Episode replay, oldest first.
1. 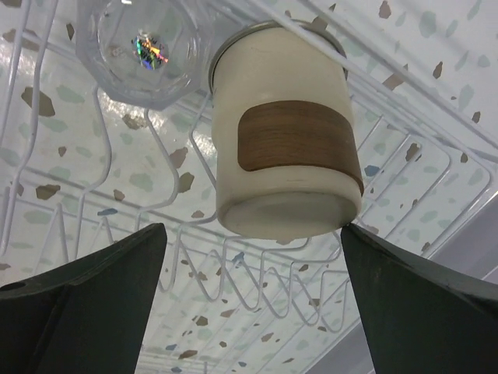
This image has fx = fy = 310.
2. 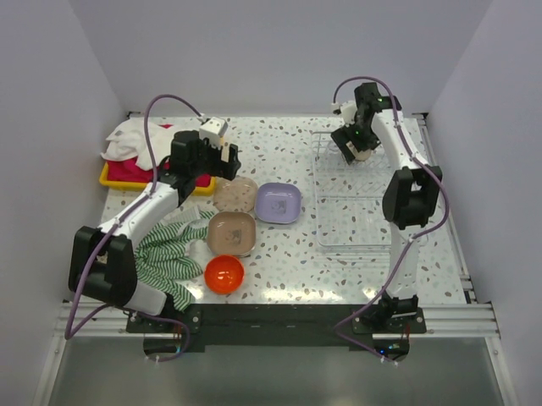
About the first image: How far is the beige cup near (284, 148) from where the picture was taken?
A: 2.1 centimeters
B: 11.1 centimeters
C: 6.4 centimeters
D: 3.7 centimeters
B: 11.1 centimeters
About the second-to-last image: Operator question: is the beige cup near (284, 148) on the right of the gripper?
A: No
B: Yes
B: Yes
